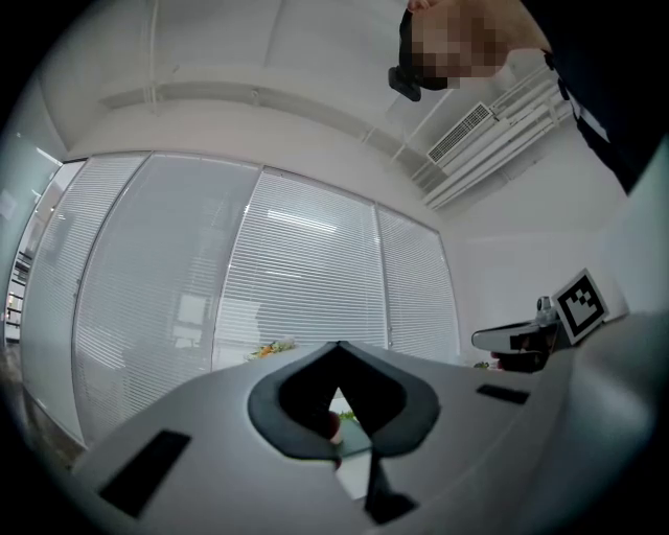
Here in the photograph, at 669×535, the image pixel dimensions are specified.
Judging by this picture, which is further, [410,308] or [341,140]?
[341,140]

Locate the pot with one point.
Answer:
(331, 424)

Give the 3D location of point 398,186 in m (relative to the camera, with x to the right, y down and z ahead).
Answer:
(0.765, -0.975, 1.726)

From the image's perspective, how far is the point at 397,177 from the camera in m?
1.810

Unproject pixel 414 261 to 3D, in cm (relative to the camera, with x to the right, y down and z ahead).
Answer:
(73.1, -4.0, 137.7)

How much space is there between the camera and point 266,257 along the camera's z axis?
0.879 m

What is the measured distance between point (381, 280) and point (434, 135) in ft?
6.840

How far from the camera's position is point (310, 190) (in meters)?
1.176

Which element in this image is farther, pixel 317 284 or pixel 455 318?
pixel 455 318

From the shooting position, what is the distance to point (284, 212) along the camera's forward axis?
1022 millimetres

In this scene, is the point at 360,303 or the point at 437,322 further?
the point at 437,322

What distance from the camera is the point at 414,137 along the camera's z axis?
1631mm

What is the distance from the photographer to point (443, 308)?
1345 millimetres

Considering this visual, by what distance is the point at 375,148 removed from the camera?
6.169ft

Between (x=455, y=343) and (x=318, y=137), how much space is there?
2634 millimetres

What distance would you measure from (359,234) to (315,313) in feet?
2.277

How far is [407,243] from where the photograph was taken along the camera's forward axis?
1424mm

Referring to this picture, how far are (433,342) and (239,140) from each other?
247.4cm
